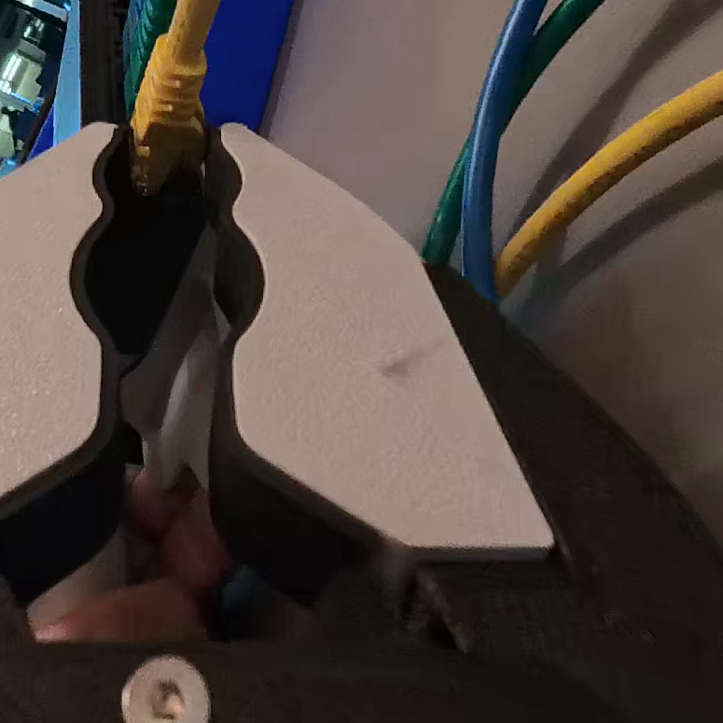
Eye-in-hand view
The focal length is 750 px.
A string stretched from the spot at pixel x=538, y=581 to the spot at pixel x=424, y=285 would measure 36 millimetres.
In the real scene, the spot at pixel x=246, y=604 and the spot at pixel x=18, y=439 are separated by 155 millimetres, point to point.
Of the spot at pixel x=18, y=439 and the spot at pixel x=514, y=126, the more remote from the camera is the spot at pixel x=514, y=126.
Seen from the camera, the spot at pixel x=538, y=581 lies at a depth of 73 millimetres.
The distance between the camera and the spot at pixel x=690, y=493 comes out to 130 millimetres.
